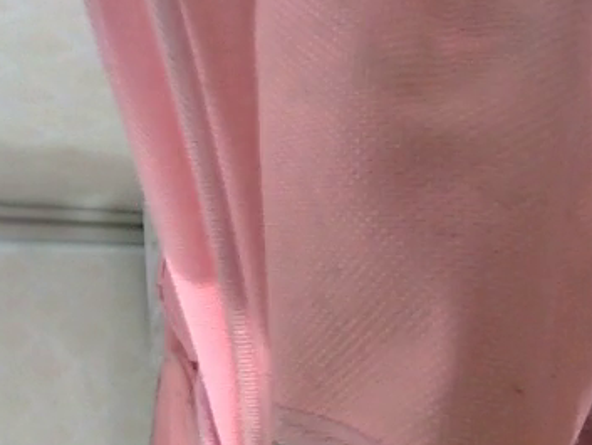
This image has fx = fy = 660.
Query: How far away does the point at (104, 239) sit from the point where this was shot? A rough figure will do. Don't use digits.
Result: Seventy centimetres.
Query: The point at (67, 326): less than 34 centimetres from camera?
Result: No.
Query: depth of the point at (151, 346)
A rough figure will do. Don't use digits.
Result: Seventy centimetres.
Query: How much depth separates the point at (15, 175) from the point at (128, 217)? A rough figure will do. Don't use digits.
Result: Thirteen centimetres.
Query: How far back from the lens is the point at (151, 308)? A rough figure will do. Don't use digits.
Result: Sixty-four centimetres.
